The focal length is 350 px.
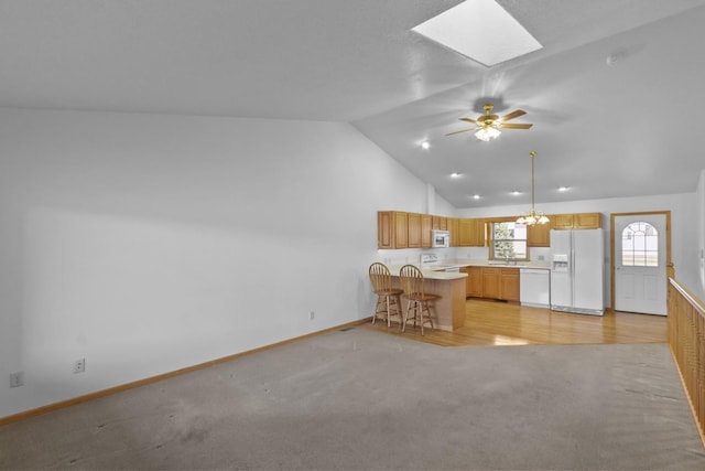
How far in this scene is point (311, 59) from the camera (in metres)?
2.69

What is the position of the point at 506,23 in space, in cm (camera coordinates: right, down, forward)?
(120, -165, 271)

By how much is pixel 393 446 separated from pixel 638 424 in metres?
1.86

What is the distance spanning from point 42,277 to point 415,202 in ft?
19.2

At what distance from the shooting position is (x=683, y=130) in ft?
14.0

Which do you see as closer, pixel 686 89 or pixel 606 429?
pixel 606 429

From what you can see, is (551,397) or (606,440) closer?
(606,440)

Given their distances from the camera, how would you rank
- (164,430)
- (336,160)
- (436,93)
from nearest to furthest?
1. (164,430)
2. (436,93)
3. (336,160)

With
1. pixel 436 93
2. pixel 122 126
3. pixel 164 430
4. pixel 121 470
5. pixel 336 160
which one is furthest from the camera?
pixel 336 160

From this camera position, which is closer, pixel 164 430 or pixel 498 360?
pixel 164 430

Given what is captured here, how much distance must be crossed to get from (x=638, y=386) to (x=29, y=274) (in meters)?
5.43

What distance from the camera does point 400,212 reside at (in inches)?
247

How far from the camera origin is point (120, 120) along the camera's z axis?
131 inches

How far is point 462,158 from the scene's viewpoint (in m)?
6.05

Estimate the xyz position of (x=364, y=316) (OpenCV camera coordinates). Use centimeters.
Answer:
(20, 136, 588)

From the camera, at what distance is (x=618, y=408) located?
2.82m

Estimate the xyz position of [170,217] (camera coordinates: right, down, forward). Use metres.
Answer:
(-1.89, -0.18, 3.62)

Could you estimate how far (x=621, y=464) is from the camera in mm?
2111

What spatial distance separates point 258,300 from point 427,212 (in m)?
4.38

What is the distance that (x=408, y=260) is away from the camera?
688 centimetres

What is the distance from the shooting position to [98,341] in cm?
317

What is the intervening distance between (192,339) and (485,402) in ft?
9.83

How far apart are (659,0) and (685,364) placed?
3.04 meters
